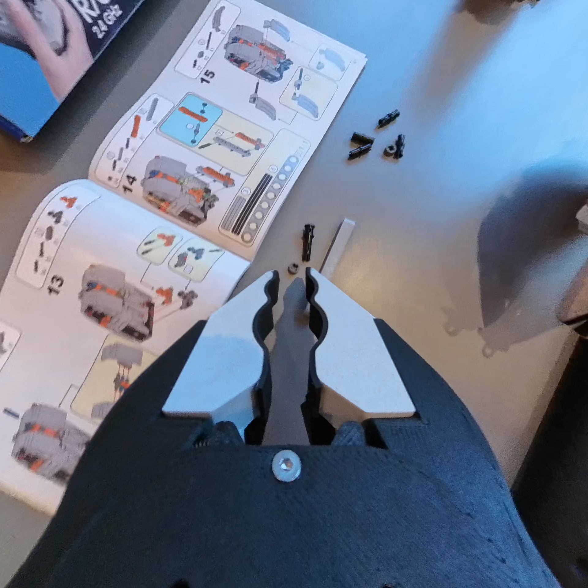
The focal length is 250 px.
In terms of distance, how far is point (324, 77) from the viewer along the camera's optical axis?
0.608ft

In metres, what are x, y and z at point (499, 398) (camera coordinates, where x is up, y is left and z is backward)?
(-0.070, -0.137, -0.164)

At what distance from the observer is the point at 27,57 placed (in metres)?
0.134

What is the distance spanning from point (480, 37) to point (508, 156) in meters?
0.104

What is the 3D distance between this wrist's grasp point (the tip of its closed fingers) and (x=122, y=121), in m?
0.155

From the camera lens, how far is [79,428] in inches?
5.83

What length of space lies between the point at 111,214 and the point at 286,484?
17.5 centimetres

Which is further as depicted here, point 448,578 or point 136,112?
point 136,112

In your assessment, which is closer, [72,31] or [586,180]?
[72,31]

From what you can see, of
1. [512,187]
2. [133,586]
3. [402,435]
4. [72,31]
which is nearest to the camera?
[133,586]

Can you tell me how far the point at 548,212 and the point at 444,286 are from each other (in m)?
0.100

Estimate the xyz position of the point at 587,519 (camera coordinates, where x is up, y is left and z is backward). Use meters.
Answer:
(-0.125, -0.163, -0.137)

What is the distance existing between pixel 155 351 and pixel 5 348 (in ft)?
0.301

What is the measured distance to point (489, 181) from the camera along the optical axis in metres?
0.183

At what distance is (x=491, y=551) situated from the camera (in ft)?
0.131

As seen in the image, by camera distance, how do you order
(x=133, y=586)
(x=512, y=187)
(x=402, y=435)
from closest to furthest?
(x=133, y=586) < (x=402, y=435) < (x=512, y=187)

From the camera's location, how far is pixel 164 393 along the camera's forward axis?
0.069 metres

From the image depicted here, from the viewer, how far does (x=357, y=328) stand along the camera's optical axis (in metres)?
0.091

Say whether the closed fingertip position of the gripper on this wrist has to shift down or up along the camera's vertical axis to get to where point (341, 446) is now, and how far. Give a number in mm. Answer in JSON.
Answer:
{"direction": "down", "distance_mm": 49}

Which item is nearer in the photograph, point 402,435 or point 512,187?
point 402,435

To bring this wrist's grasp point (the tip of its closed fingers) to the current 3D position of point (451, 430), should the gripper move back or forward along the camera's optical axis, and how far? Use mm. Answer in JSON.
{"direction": "back", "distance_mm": 93}

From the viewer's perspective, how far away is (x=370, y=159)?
181 millimetres

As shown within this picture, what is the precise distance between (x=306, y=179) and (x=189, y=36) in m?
0.140

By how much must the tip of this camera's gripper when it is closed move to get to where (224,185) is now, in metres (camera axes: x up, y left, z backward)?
(0.058, 0.045, -0.011)

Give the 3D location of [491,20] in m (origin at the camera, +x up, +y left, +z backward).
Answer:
(0.222, -0.160, -0.200)

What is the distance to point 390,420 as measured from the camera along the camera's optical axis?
6.2cm

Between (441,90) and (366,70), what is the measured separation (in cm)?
6.0
